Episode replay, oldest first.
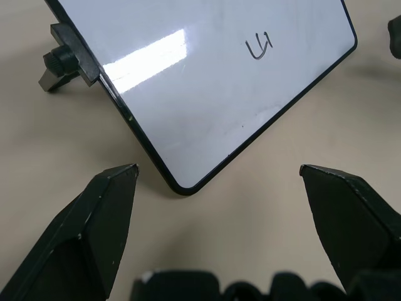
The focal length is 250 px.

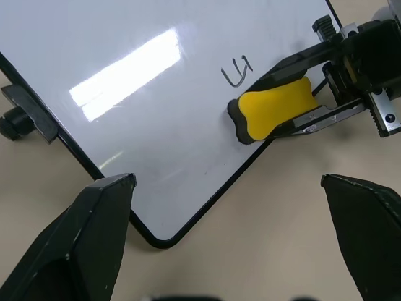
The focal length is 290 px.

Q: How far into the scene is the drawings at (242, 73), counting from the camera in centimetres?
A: 18.0 centimetres
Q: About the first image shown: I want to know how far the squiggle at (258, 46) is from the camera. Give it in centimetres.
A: 16.4 centimetres
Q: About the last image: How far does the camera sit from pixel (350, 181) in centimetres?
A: 8.6 centimetres
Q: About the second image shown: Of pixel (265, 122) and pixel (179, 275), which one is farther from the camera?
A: Pixel (265, 122)
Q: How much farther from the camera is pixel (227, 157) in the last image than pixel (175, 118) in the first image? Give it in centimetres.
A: 3.4 centimetres
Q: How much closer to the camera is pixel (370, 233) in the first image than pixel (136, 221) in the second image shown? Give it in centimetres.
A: 6.4 centimetres
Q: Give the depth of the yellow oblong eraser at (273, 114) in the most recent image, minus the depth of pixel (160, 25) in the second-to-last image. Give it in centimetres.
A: 5.2 centimetres
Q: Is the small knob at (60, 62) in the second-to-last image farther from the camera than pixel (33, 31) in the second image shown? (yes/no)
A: No
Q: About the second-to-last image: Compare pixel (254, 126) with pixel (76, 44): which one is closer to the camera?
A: Pixel (76, 44)
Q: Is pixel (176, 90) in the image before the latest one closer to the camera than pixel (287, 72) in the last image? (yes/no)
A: Yes
